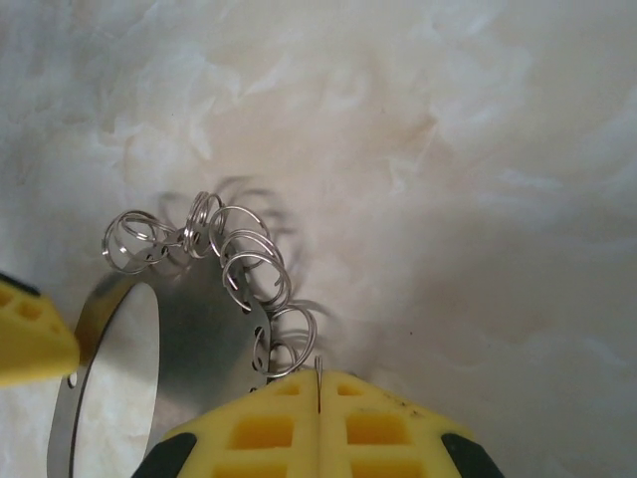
3D distance between the spot at pixel <458, 68> and the spot at pixel <221, 59> ... 0.095 m
3D distance between the spot at pixel <624, 215> and the spot at pixel <111, 281> ... 0.185 m
3D distance between the spot at pixel <572, 211> and the spot at pixel <313, 134> ... 0.077 m
depth of the spot at pixel <11, 158> ... 0.241 m
the spot at pixel <624, 215> camera depth ... 0.085 m
camera-nearest of the spot at pixel <111, 281> and the spot at pixel <572, 211> ... The spot at pixel <572, 211>
the spot at pixel <313, 134> distance to camera ... 0.129 m
depth of the spot at pixel <221, 59> ... 0.155 m
